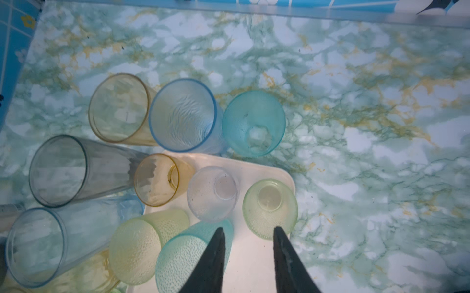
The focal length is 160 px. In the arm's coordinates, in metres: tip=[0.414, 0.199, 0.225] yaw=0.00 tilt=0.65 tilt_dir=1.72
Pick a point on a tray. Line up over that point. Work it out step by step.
Tray: pixel (248, 276)
Where the gripper would land: (256, 199)
Error right in the image ≈ -0.021 m
Error up in the image ≈ -0.132 m
Image right, in the arm's axes = (cos(yaw), sin(yaw)) = (cos(0.00), sin(0.00)) = (1.000, 0.000)
Image up, in the arm's axes = (-sin(yaw), cos(yaw)) = (0.000, 1.000)
Move = error right × image right + error up × image up = -0.021 × (1.000, 0.000) + (-0.132) × (0.000, 1.000) = (-0.021, -0.132) m
Goal = tip + move = (0.414, 0.199) + (-0.021, -0.132) = (0.393, 0.067) m
Distance to move = √((-0.021)² + (-0.132)²) = 0.134 m
Lined up to begin with (within 0.02 m)? 0.134 ≥ 0.02, so no
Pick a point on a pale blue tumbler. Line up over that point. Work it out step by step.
Pale blue tumbler: pixel (67, 227)
Where the gripper would land: (256, 199)
Error right in the image ≈ -0.221 m
Error up in the image ≈ -0.025 m
Image right, in the arm's axes = (cos(yaw), sin(yaw)) = (cos(0.00), sin(0.00)) = (1.000, 0.000)
Image up, in the arm's axes = (-sin(yaw), cos(yaw)) = (0.000, 1.000)
Move = error right × image right + error up × image up = -0.221 × (1.000, 0.000) + (-0.025) × (0.000, 1.000) = (-0.221, -0.025) m
Goal = tip + move = (0.414, 0.199) + (-0.221, -0.025) = (0.193, 0.174) m
Distance to move = √((-0.221)² + (-0.025)²) = 0.222 m
Lined up to begin with (within 0.02 m)? 0.222 ≥ 0.02, so no
